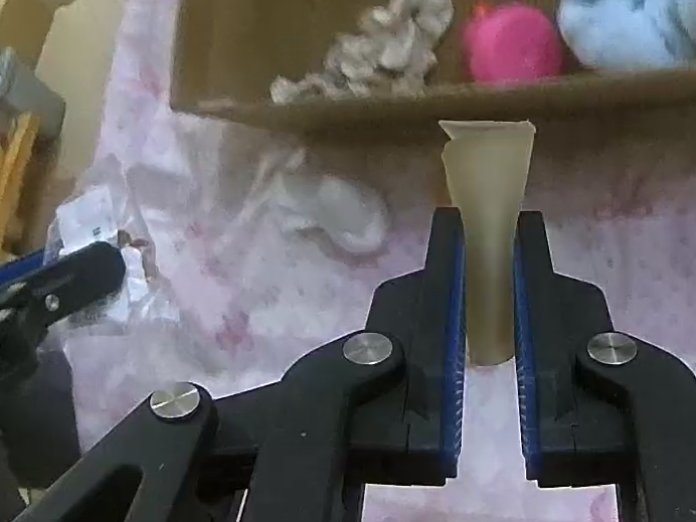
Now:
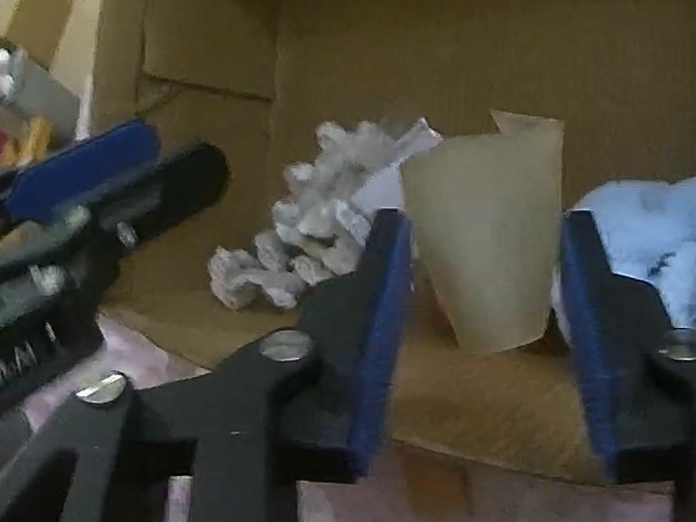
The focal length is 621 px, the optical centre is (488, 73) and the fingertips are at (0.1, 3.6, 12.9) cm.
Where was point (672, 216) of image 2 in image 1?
out of view
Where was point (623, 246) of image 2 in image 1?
out of view
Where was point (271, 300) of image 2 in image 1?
[330, 101]
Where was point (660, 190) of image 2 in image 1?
out of view
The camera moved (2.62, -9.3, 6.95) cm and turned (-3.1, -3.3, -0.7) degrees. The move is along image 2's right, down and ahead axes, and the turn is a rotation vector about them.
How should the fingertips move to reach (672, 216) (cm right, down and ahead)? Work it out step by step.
In image 1: out of view, so can't triangulate
Depth ≈ 16.4 cm
Right of the camera ≈ 5.1 cm
Down from the camera ≈ 4.0 cm
From the fingertips = (right, down, depth) - fingertips = (5.1, 4.0, 16.4) - (0.1, 3.6, 12.9) = (5.0, 0.4, 3.5) cm
If I closed now, would that point be between the fingertips? no
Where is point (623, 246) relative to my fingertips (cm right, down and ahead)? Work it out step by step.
In image 1: out of view, so can't triangulate
Depth ≈ 16.4 cm
Right of the camera ≈ 3.7 cm
Down from the camera ≈ 4.8 cm
From the fingertips = (right, down, depth) - fingertips = (3.7, 4.8, 16.4) - (0.1, 3.6, 12.9) = (3.6, 1.2, 3.5) cm
If I closed now, would that point be between the fingertips? no
